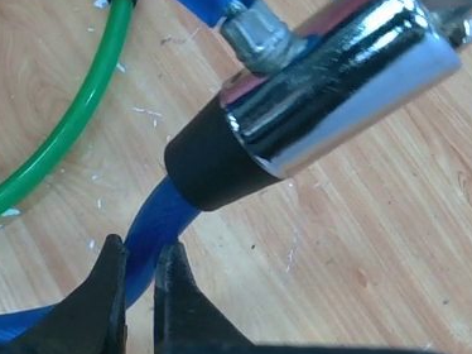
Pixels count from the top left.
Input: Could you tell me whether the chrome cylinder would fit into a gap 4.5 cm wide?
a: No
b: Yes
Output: b
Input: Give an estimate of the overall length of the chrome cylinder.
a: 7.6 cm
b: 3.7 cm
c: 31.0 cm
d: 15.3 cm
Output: b
